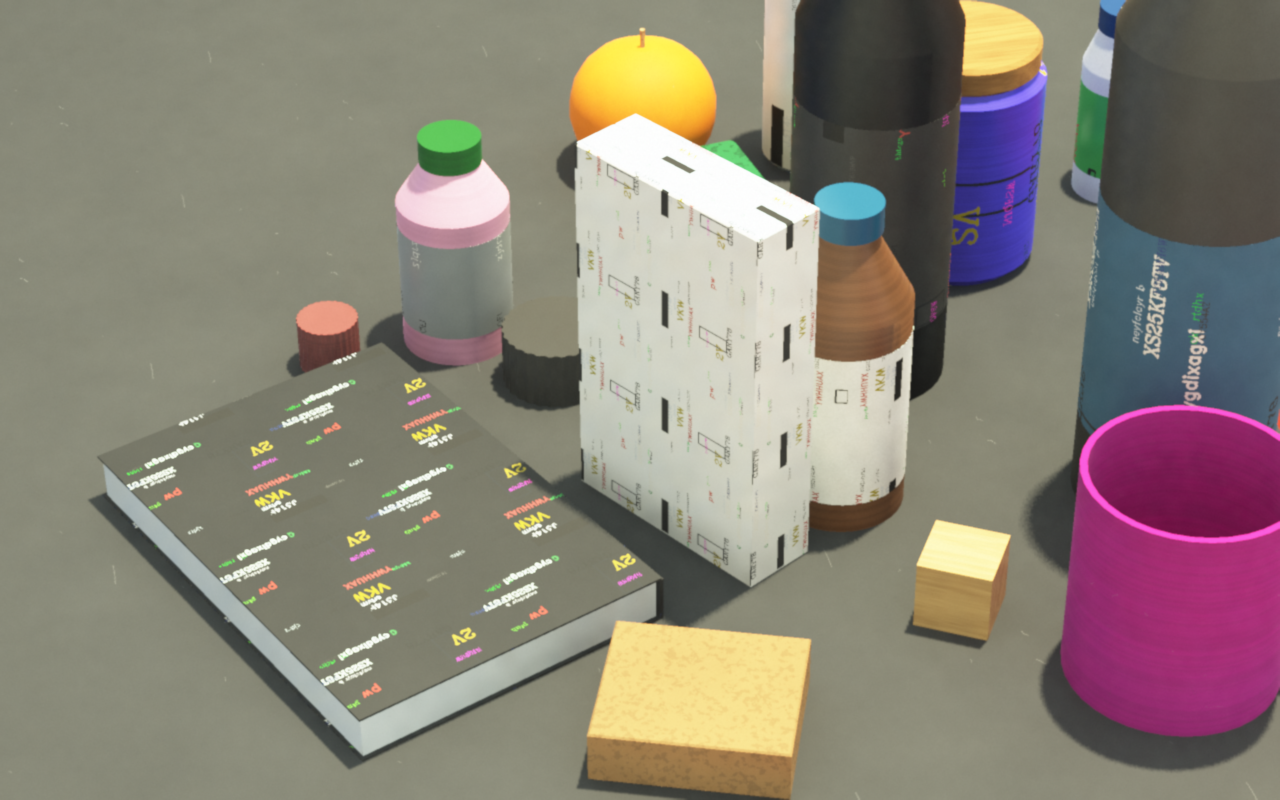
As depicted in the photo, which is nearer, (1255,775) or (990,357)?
(1255,775)

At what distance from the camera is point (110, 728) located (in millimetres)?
1194

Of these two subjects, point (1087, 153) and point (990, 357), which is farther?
point (1087, 153)

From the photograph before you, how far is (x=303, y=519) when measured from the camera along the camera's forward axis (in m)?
1.271

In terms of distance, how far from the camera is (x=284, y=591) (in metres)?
1.230

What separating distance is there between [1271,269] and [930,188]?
0.561 feet

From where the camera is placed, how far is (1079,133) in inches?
59.61

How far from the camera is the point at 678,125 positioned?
150.6cm

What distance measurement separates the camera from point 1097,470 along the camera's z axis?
119.7 cm

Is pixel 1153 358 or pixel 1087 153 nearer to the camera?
pixel 1153 358

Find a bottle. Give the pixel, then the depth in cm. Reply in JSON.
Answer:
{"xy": [858, 365], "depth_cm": 124.6}

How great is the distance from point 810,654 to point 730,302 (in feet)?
0.489

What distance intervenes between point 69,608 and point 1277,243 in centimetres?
53.4

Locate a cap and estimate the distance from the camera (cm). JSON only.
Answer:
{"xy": [542, 351], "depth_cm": 136.4}

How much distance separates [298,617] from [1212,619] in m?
0.374

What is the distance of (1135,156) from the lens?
119.6 cm

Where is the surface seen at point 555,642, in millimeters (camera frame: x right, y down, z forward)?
(-35, 101, 1218)

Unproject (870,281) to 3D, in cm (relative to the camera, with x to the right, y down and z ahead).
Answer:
(9.7, -5.0, 123.5)

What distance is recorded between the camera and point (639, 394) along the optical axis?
1267 mm
